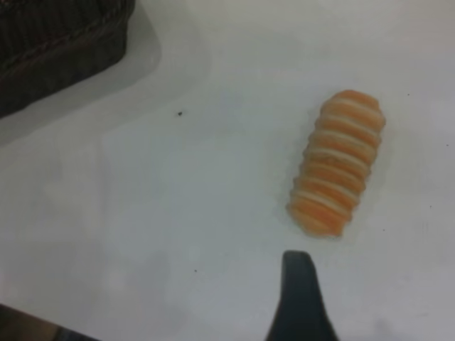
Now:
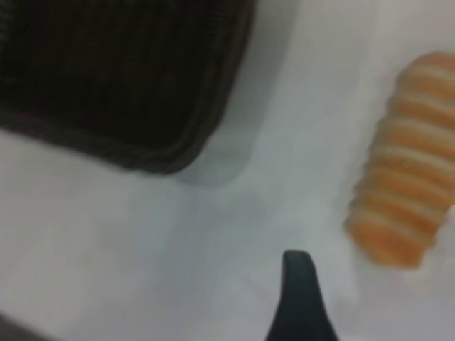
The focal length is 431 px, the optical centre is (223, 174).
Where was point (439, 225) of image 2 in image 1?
[353, 204]
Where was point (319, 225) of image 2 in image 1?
[266, 214]
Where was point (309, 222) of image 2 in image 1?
[259, 212]
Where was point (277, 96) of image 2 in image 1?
[235, 120]
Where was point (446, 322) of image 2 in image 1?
[362, 282]
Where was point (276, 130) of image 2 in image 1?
[234, 145]
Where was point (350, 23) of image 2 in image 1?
[288, 74]
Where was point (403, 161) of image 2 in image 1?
[328, 158]
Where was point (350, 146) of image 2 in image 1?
[289, 157]
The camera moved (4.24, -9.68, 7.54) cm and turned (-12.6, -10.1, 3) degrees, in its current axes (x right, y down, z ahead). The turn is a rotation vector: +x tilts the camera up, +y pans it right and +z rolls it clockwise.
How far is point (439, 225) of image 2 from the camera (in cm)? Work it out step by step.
Same point in image 1: (353, 204)
Lens distortion: small
Corrected for the turn = (353, 204) rotated by (12.6, 10.1, -3) degrees = (443, 98)
Disparity in y = 98 − 225 = -127 px
Pixels from centre = 98 − 174 = -76 px
Depth = (focal length × move down − pixels from centre × move ahead) ÷ disparity = (431 × (-9.68) − (-76) × 7.54) ÷ (-127) = (-4172.08 − (-573.04)) ÷ (-127) = -3599.04 ÷ (-127) = 28.3 cm
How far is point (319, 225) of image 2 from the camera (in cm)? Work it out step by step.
Same point in image 1: (266, 214)
Lens distortion: small
Corrected for the turn = (266, 214) rotated by (12.6, 10.1, -3) degrees = (345, 114)
Disparity in y = 114 − 225 = -111 px
Pixels from centre = 114 − 174 = -60 px
Depth = (focal length × move down − pixels from centre × move ahead) ÷ disparity = (431 × (-9.68) − (-60) × 7.54) ÷ (-111) = (-4172.08 − (-452.4)) ÷ (-111) = -3719.68 ÷ (-111) = 33.5 cm
